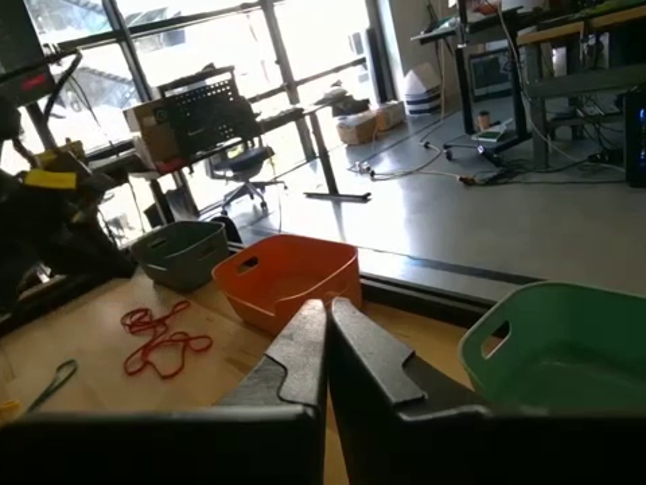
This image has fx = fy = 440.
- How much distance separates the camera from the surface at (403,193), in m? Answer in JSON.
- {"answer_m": 3.311}
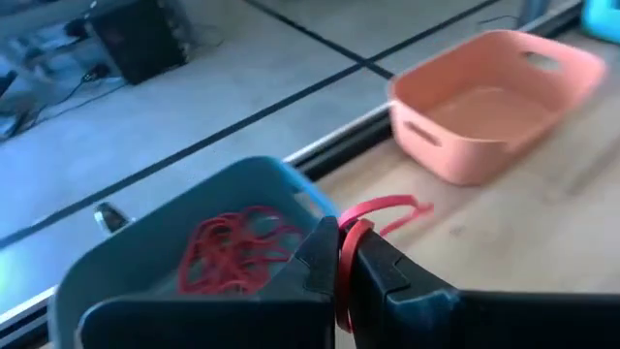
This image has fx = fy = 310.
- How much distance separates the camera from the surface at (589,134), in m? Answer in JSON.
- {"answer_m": 0.272}
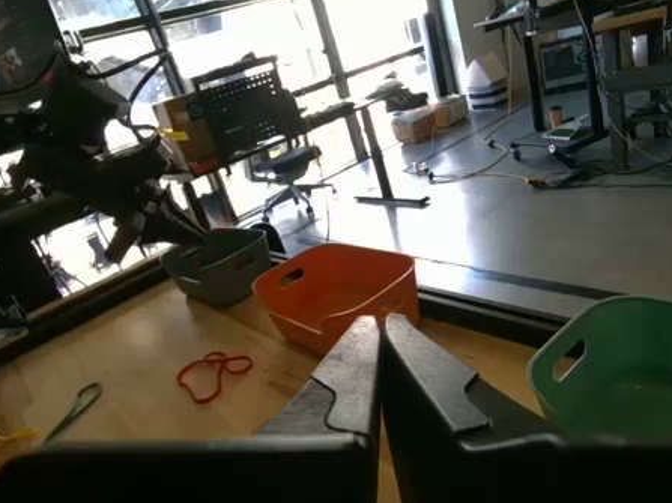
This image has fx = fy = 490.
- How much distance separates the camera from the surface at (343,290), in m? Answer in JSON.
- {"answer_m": 0.512}
